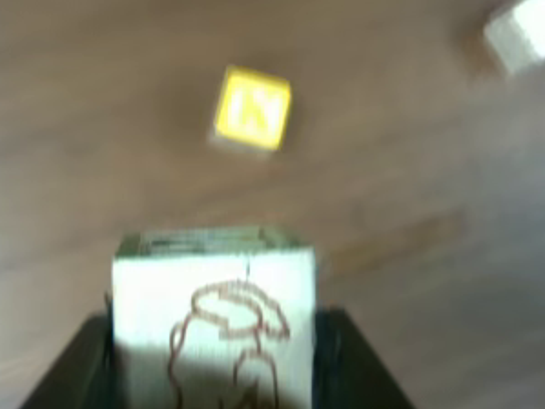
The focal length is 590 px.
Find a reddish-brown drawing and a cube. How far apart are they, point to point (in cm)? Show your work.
Reddish-brown drawing: pixel (225, 395), depth ≈ 8.4 cm
Cube: pixel (214, 287), depth ≈ 8.4 cm
Offset in the image plane ≈ 1.6 cm
Depth offset = 8.4 − 8.4 = 0.0 cm
Straight-line distance = √(offset in the image plane² + depth offset²) = √(1.6² + 0.0²) = 1.6 cm
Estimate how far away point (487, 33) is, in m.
0.317
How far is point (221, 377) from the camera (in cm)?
8.4
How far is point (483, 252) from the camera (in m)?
0.296
